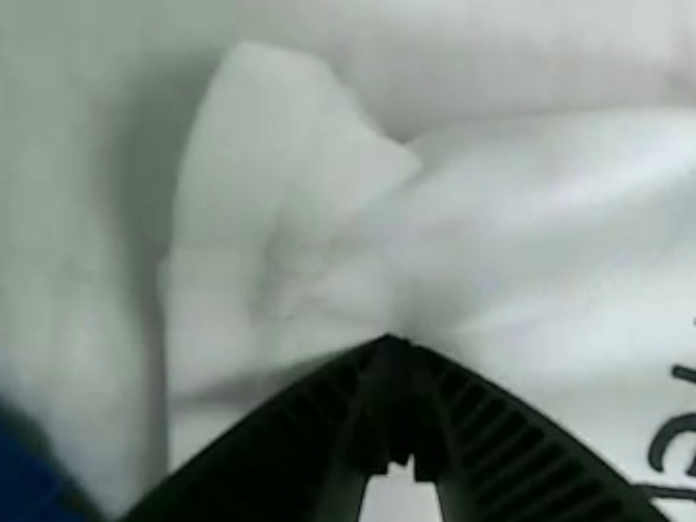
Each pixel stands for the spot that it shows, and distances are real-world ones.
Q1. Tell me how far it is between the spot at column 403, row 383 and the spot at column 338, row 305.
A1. 2 cm

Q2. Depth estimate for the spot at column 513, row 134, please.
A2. 13 cm

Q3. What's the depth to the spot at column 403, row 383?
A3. 13 cm

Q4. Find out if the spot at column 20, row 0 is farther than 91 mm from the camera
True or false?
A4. true

